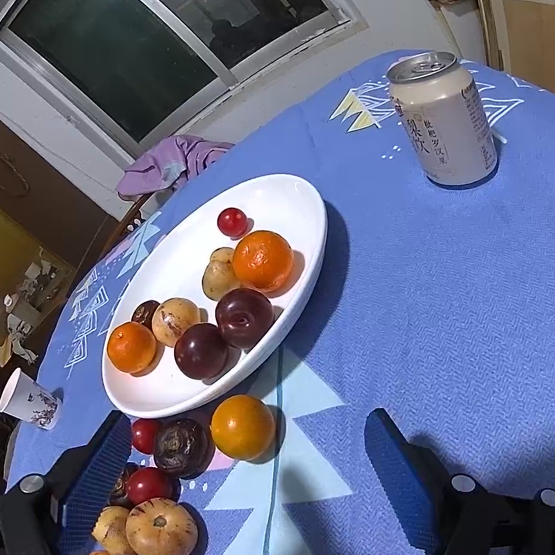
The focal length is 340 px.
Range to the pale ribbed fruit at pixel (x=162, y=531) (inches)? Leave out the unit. 6.7
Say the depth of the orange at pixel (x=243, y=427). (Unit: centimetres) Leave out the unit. 17.9
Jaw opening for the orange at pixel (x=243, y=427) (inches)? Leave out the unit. 1.5
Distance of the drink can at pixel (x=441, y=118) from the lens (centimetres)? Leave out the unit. 16.3
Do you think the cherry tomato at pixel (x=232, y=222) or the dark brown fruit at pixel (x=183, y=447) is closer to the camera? dark brown fruit
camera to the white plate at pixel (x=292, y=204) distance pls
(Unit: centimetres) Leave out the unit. 29.4
